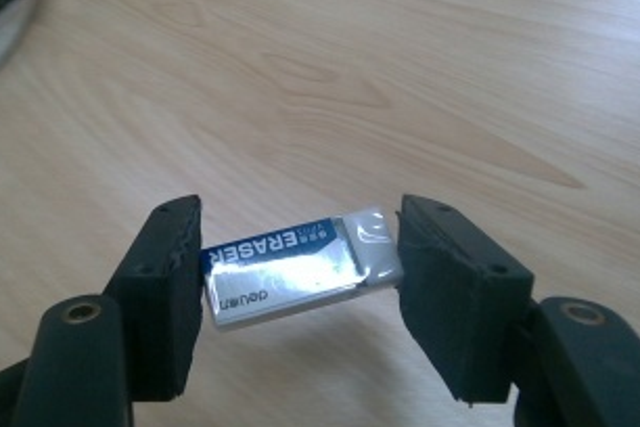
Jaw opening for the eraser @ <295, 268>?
1.6 cm.
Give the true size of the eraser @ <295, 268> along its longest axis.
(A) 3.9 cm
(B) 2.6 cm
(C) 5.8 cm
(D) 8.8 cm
A
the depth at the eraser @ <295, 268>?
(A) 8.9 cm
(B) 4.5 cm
A
